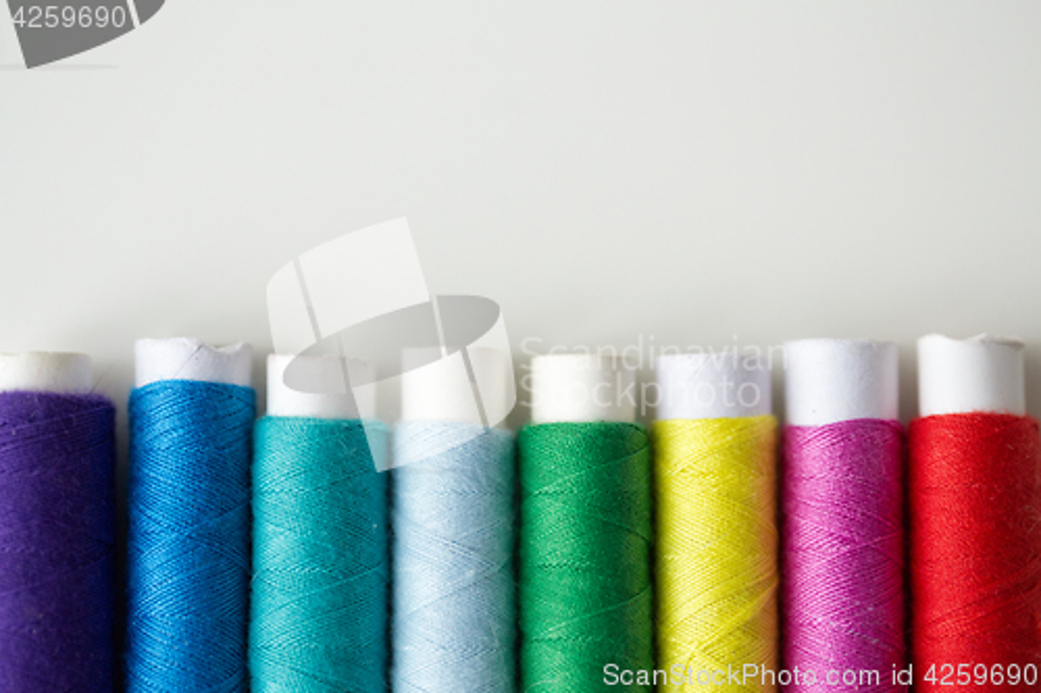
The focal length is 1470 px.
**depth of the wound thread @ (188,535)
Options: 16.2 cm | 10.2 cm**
16.2 cm

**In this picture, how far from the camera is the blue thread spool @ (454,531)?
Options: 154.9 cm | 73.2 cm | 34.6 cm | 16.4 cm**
16.4 cm

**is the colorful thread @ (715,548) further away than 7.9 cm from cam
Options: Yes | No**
Yes

